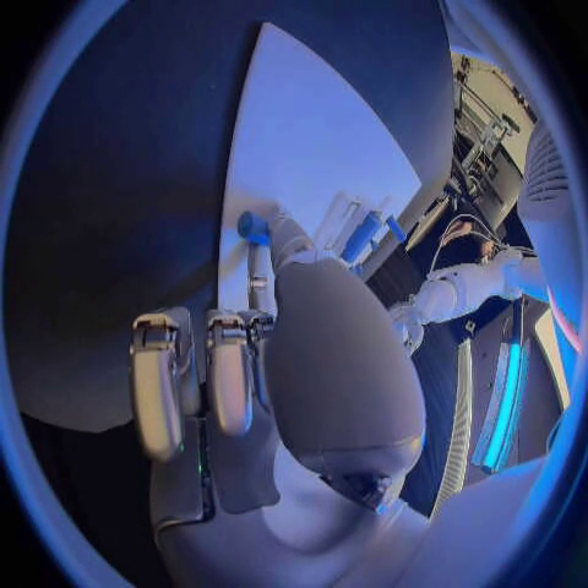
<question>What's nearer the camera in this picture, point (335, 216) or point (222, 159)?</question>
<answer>point (222, 159)</answer>
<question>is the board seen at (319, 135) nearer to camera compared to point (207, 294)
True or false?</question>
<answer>true</answer>
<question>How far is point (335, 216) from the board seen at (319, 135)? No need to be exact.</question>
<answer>around 3 inches</answer>
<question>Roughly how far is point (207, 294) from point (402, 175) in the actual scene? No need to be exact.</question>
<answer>around 11 inches</answer>
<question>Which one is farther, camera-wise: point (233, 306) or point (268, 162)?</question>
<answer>point (233, 306)</answer>
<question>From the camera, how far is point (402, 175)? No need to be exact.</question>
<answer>around 7 inches</answer>
